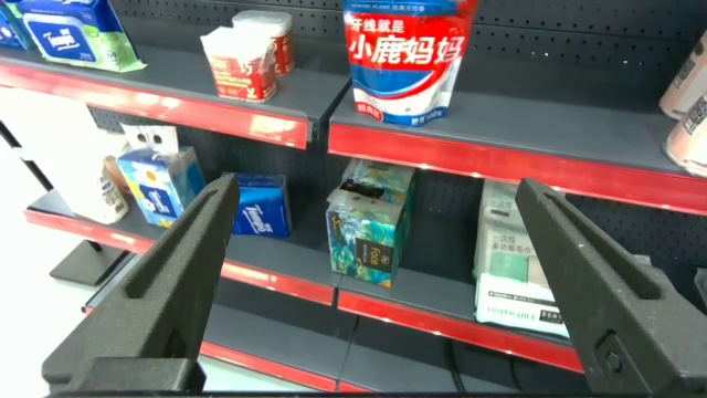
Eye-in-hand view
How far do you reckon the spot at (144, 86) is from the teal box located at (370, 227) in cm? 41.0
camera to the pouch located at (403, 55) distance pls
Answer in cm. 42.0
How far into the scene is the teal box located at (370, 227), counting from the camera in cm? 62.9
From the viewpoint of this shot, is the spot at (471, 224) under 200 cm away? Yes
